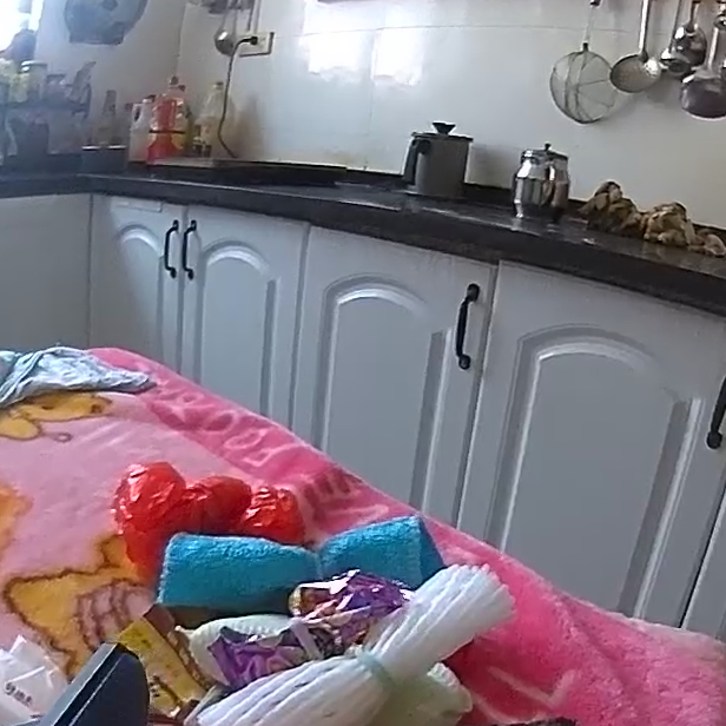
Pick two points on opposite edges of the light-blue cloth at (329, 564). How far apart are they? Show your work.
True size ≈ 15.8 cm
Edge pixels: (160, 578), (440, 556)
Size in pixels = sqrt((440 - 160)^2 + (578 - 556)^2) = 281 px
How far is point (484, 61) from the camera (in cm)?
153.0
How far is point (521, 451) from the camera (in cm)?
107.0
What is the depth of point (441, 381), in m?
1.129
